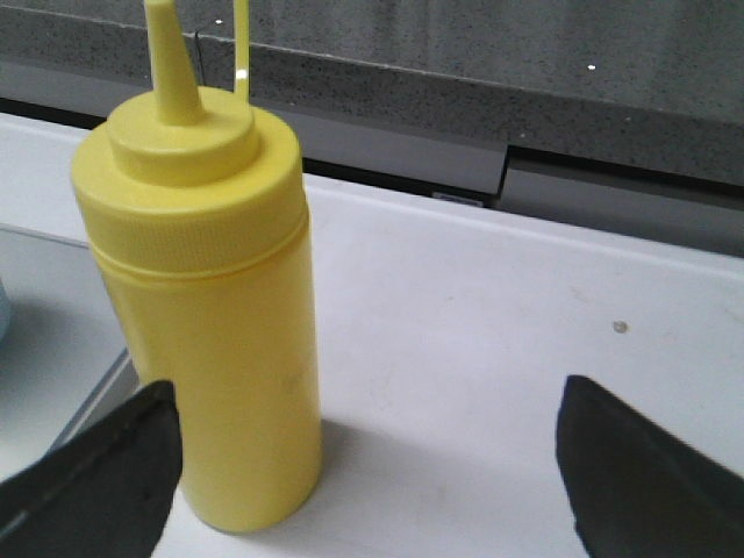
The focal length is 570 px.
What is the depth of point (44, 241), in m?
0.322
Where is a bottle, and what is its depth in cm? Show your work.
Location: (187, 180)
Opposite edges: (108, 291), (308, 234)
Span in pixels = sqrt((308 - 108)^2 + (291 - 234)^2) = 208 px
Actual span: about 5.6 cm
Depth = focal length * actual span / span in pixels = 570 * 5.6 / 208 = 15.3 cm
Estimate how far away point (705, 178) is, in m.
0.354
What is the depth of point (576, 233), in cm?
40.4
